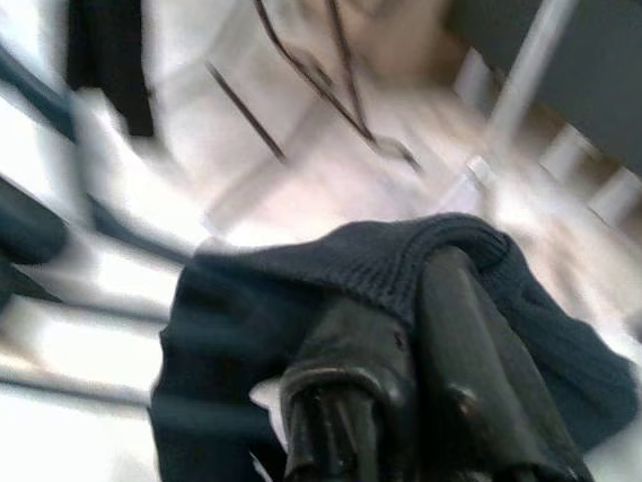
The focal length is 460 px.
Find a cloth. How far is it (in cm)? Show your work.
Pixel: (107, 60)
Edges: (67, 50), (141, 43)
Apparent span = √((141 − 67)² + (50 − 43)²) = 74 px
True span ≈ 9.9 cm
Depth = focal length × true span / apparent span = 460 × 9.9 / 74 = 61.5 cm
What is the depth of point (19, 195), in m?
0.26
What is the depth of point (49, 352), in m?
0.82
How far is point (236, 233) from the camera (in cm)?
104.4
